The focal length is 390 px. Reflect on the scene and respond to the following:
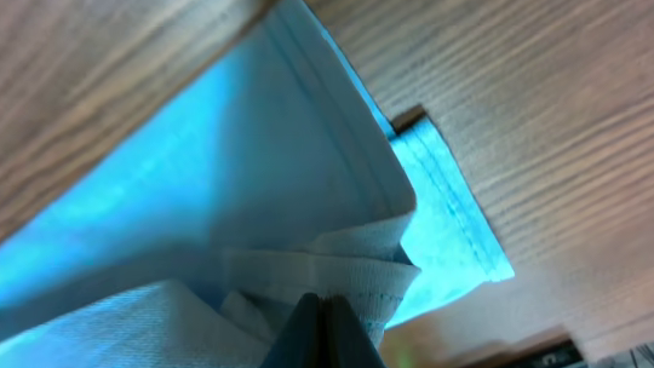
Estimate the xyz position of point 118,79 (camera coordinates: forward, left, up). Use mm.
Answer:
(164, 89, 45)

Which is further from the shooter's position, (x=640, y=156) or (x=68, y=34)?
(x=640, y=156)

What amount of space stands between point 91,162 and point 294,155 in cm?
10.0

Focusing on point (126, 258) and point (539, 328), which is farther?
point (539, 328)

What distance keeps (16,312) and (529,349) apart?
375 mm

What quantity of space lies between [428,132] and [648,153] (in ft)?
0.410

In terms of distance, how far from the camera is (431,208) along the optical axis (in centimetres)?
22.1

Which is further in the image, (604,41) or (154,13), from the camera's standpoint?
(604,41)

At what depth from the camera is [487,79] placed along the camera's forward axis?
0.177m

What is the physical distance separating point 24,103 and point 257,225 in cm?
11.7

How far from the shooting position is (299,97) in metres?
0.169

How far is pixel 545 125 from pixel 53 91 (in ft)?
0.749

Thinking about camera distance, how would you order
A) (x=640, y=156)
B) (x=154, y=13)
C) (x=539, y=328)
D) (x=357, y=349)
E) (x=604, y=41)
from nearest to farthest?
(x=357, y=349)
(x=154, y=13)
(x=604, y=41)
(x=640, y=156)
(x=539, y=328)

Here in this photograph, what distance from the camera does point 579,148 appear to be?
0.672 ft

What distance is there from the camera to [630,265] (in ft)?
0.886

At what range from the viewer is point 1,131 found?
17.5 cm

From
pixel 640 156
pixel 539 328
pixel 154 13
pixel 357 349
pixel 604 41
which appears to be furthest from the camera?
pixel 539 328

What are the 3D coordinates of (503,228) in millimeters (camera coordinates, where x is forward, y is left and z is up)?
(239, -106, -27)

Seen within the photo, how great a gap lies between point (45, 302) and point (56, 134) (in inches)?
4.60

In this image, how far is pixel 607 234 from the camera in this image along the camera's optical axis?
0.816 feet

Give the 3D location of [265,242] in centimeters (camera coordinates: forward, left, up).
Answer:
(20.2, 3.1, -3.0)

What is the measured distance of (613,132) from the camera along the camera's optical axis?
0.656ft

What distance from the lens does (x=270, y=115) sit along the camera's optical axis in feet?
0.572
